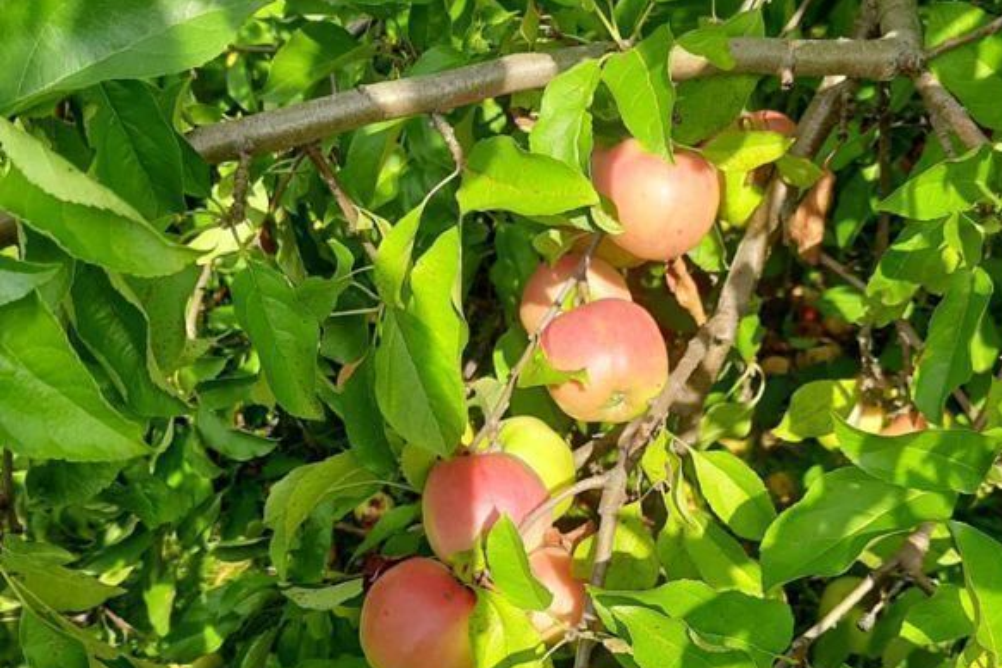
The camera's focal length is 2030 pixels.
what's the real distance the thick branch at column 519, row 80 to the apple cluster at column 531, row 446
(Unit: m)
0.237
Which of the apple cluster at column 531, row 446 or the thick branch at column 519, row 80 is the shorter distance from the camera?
thick branch
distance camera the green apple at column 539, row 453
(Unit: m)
1.052
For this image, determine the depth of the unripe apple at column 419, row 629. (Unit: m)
1.003
